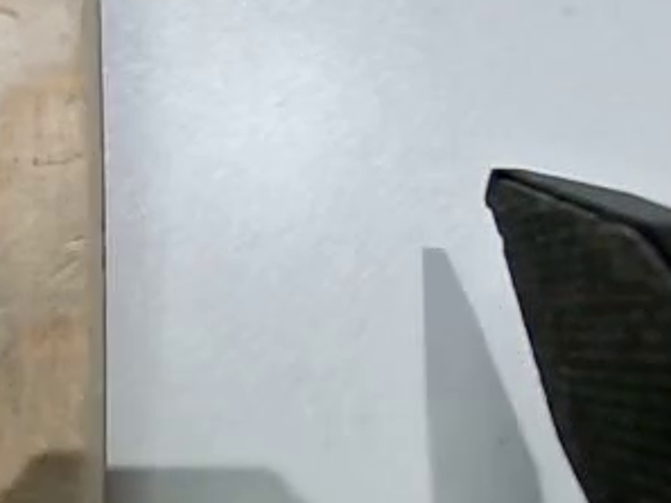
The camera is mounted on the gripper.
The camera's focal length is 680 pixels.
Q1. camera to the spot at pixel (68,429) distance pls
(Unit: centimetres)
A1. Approximately 9.6 cm.

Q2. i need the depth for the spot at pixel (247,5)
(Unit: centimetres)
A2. Its depth is about 12.8 cm.

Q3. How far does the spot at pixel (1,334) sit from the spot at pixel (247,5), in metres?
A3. ~0.076 m

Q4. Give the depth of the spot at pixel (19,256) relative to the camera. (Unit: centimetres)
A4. 9.3 cm, roughly.

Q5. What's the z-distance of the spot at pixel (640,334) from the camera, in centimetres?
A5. Depth: 7.2 cm.

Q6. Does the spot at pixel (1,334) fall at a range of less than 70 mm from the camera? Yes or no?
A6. no

